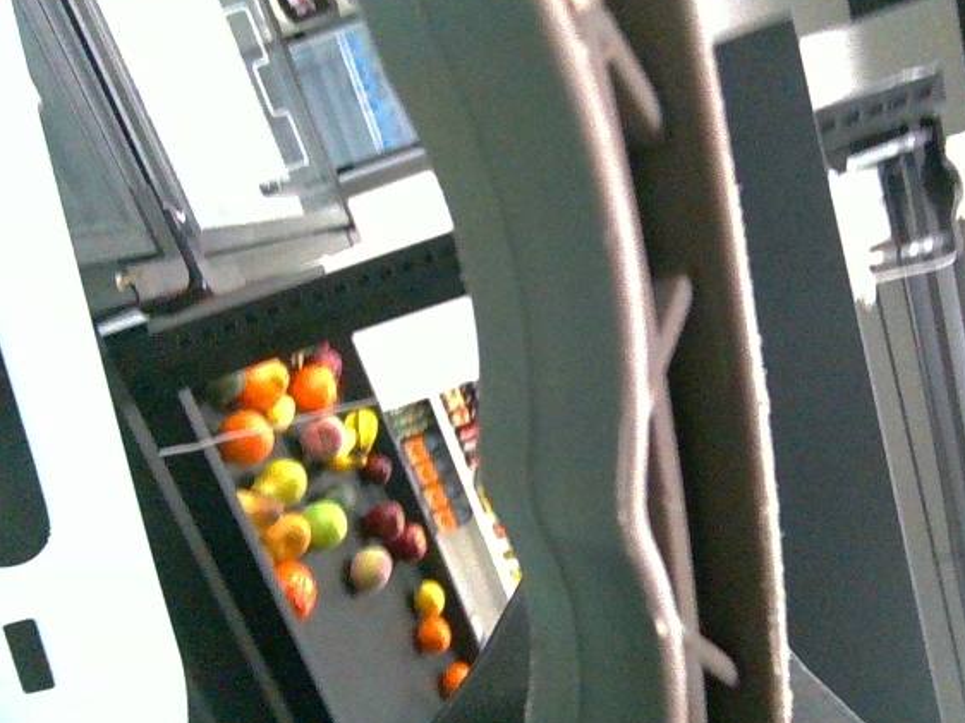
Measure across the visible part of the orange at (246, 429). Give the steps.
True span ≈ 8.1 cm
Edge pixels: (246, 409), (246, 464)
Span in the image = 464 − 409 = 55 px
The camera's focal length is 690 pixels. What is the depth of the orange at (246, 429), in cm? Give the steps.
Depth = focal length × true span ÷ span in the image = 690 × 8.1 ÷ 55 = 101.6 cm
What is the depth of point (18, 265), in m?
0.18
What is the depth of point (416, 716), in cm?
7.6
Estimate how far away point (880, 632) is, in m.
0.07
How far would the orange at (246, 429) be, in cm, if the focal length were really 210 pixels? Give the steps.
Depth = focal length × true span ÷ span in the image = 210 × 8.1 ÷ 55 = 30.9 cm
